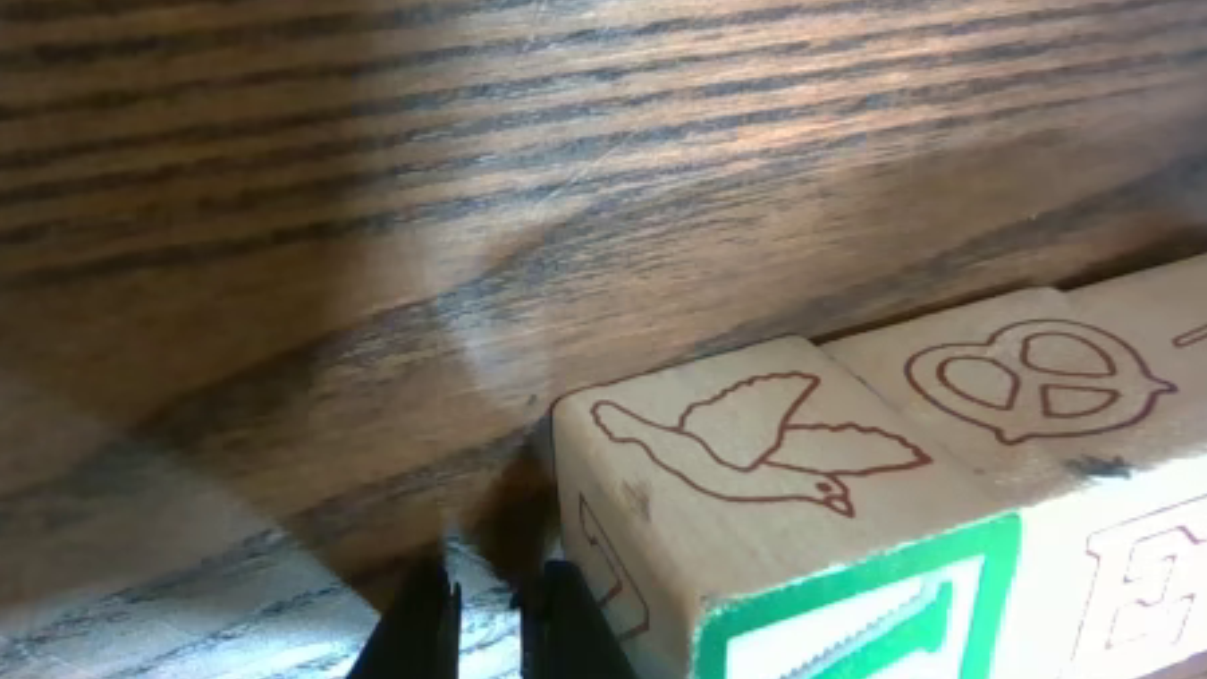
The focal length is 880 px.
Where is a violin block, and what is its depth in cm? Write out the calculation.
Pixel: (792, 551)
Opposite edges: (610, 614), (994, 514)
Span in the image = sqrt((994 - 610)**2 + (614 - 514)**2) = 397 px
Physical span ~ 3.3 cm
Depth = focal length * physical span / span in the image = 880 * 3.3 / 397 = 7.3 cm
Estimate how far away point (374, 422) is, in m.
0.084
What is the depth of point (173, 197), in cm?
7.0
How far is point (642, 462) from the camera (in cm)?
7.9
